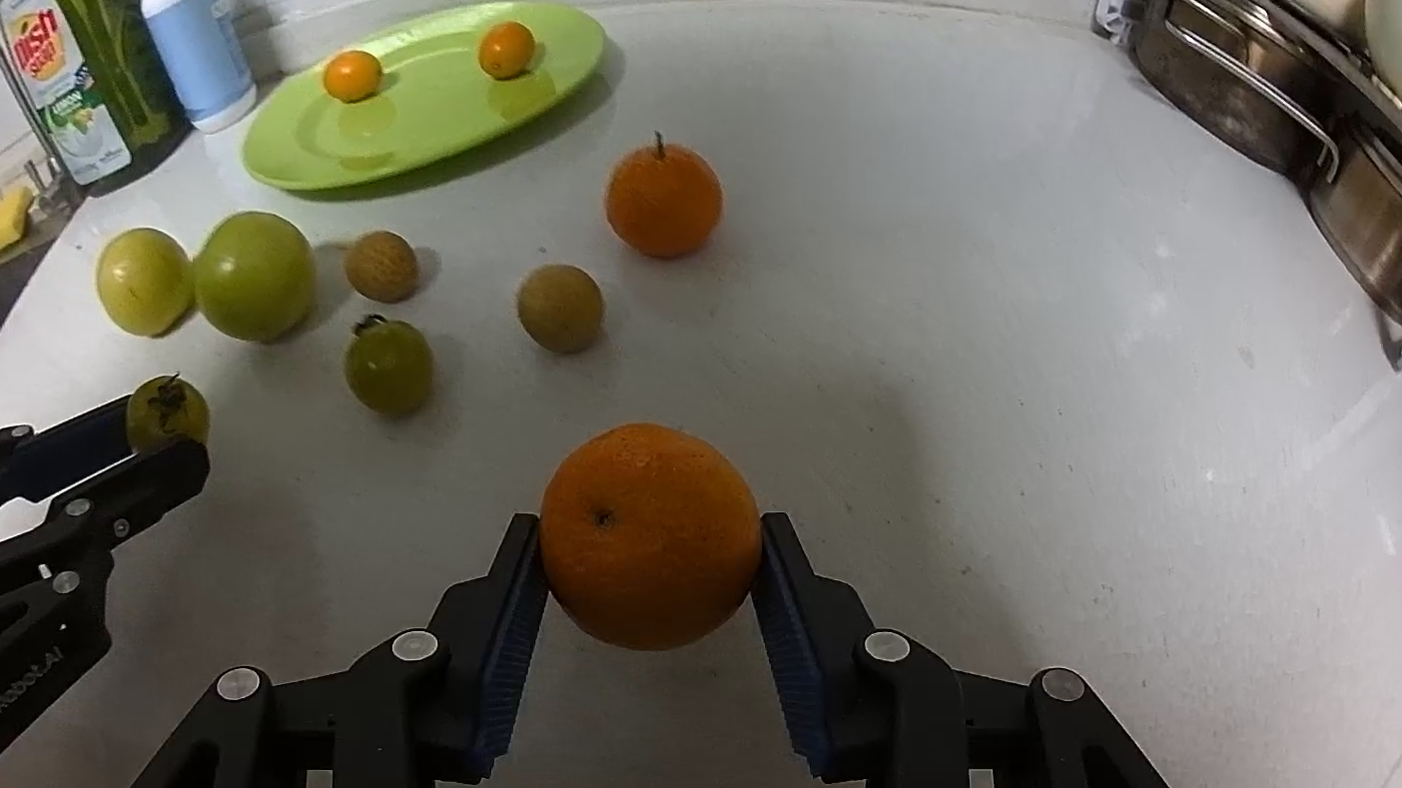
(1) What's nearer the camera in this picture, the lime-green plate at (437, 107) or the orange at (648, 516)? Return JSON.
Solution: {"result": "orange"}
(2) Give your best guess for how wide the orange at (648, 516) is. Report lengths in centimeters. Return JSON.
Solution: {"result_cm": 3.9}
